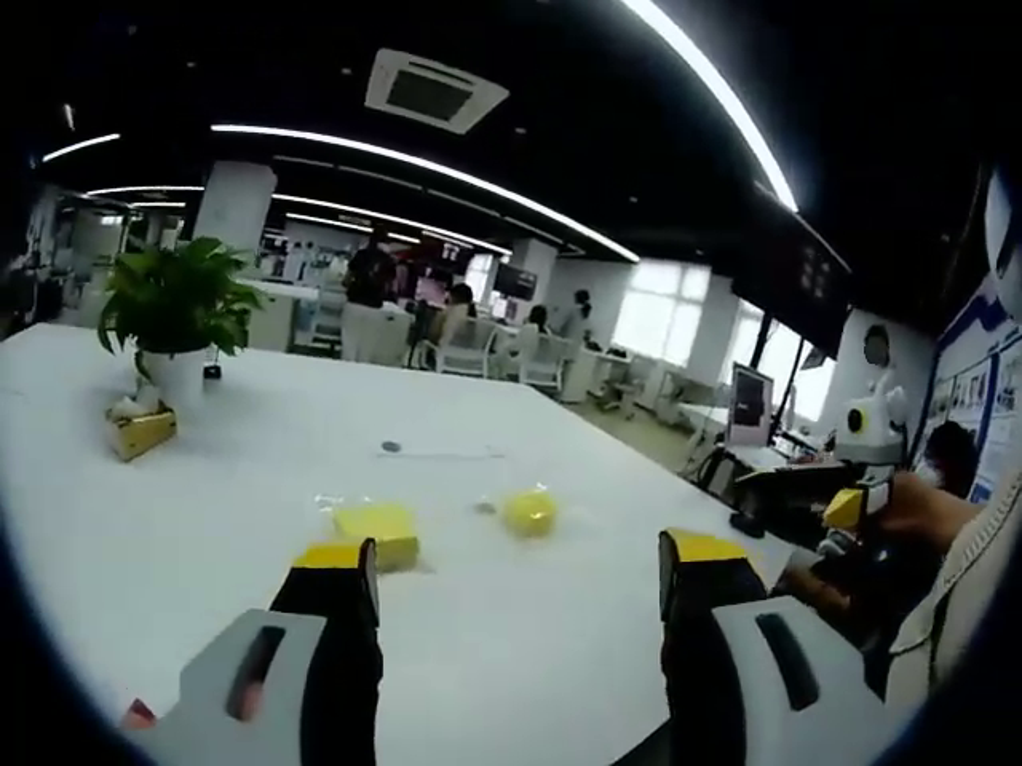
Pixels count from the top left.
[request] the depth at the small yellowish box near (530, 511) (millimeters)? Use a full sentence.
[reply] In this image, the depth of the small yellowish box near (530, 511) is roughly 457 mm.
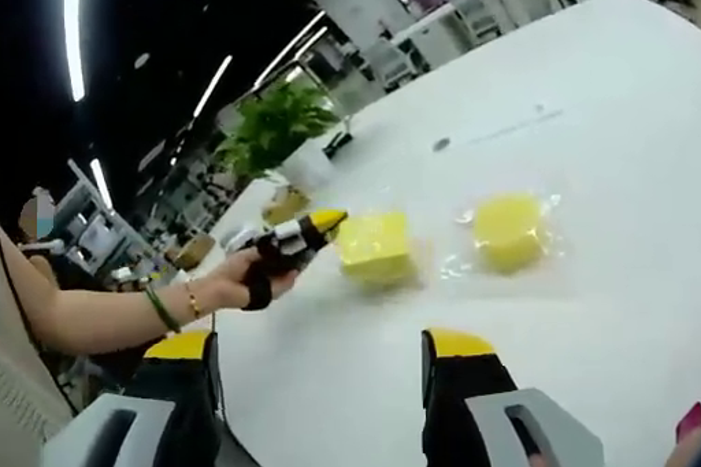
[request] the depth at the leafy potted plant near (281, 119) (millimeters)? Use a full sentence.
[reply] In this image, the depth of the leafy potted plant near (281, 119) is roughly 776 mm.
